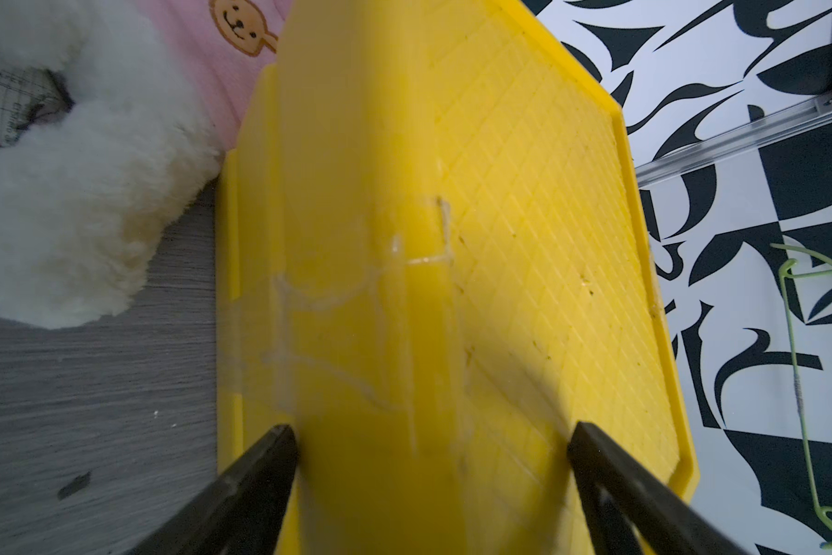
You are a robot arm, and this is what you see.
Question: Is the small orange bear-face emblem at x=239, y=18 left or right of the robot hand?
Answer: Left.

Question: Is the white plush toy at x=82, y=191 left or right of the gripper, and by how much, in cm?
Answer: 15.7 cm to the left.

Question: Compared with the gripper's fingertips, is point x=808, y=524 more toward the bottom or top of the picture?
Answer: Bottom.

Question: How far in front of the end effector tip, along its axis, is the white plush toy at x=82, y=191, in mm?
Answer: 77 mm.

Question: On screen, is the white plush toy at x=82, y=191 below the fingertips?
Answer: No.

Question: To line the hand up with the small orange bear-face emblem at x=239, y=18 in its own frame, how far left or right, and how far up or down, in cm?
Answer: 11.0 cm to the left, then 12.8 cm up.

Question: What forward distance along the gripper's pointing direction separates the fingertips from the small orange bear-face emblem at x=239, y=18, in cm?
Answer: 16.0 cm.

